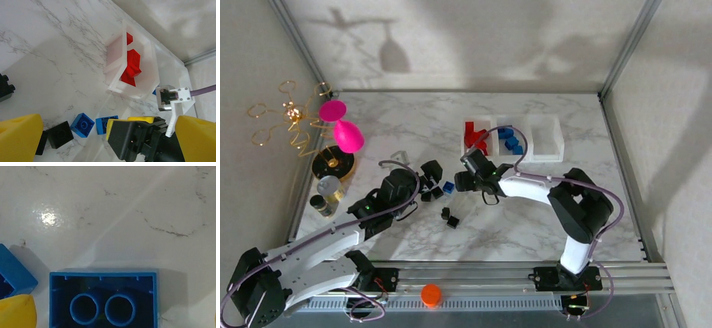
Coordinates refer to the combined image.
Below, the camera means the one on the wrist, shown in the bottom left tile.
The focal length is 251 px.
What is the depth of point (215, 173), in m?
0.125
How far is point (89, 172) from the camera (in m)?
0.138
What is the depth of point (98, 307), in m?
0.107
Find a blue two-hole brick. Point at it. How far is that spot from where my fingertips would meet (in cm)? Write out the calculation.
Where the fingertips would meet: pixel (126, 309), depth ~ 9.3 cm
Blue two-hole brick: pixel (103, 309), depth ~ 11.1 cm
Ahead = object depth - fingertip depth = 11.1 - 9.3 = 1.8 cm
Right of the fingertips ~ -1.0 cm
Down from the fingertips ~ 0.7 cm
Distance = sqrt(ahead**2 + right**2 + down**2) = sqrt(1.8**2 + (-1.0)**2 + 0.7**2) = 2.2 cm
